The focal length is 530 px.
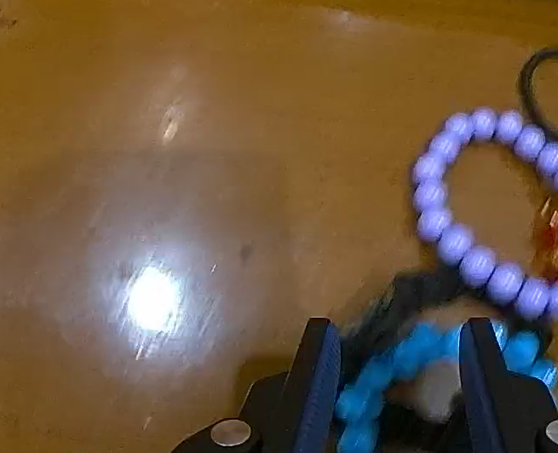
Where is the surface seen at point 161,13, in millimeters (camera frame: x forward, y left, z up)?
(176, 45, 75)

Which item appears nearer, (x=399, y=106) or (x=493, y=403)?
(x=493, y=403)

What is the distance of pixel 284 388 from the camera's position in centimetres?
9.6

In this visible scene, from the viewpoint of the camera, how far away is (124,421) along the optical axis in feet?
0.46

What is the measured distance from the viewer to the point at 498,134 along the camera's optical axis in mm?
161

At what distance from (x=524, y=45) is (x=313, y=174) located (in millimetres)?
100

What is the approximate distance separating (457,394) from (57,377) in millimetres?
118

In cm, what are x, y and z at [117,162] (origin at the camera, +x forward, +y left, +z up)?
(16.0, 5.2, 1.9)

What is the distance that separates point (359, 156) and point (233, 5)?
7.3 centimetres

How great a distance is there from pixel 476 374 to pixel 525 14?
15.7cm

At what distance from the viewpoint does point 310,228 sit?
156 millimetres

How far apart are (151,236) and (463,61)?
4.85 inches

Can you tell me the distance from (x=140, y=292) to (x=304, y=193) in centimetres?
5.8

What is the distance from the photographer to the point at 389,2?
0.590 feet

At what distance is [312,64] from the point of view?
17.1 centimetres

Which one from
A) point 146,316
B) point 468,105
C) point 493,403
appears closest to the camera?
point 493,403

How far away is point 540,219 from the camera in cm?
15.8

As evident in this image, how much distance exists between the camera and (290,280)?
152mm

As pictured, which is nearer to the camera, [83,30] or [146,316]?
[146,316]

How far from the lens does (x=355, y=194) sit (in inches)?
6.28

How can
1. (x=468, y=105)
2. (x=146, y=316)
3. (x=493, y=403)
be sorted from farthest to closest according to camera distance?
(x=468, y=105) → (x=146, y=316) → (x=493, y=403)

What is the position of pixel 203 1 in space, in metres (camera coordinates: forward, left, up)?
(0.177, 0.031, 0.080)
